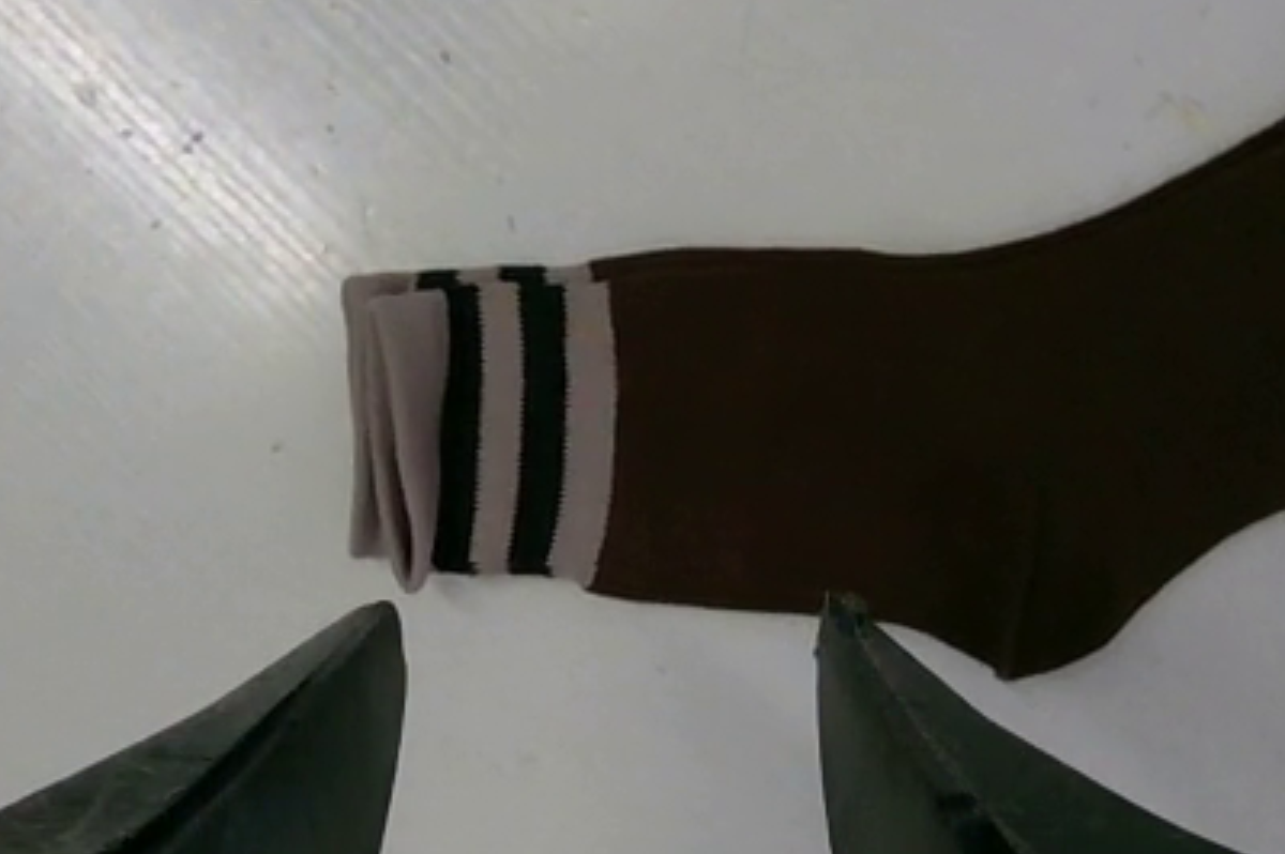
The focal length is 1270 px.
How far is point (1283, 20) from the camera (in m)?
0.270
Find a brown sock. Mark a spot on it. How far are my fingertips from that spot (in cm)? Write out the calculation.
Where the fingertips would meet: at (604, 635), depth ≈ 14.9 cm
Brown sock: at (997, 438), depth ≈ 28.9 cm
Forward = object depth - fingertip depth = 28.9 - 14.9 = 14.0 cm
Right of the fingertips ≈ 8.5 cm
Down from the fingertips ≈ -2.8 cm
Total distance = sqrt(forward^2 + right^2 + down^2) = sqrt(14.0^2 + 8.5^2 + (-2.8)^2) = 16.6 cm
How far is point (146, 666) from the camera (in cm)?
32.6
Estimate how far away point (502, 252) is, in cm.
29.5
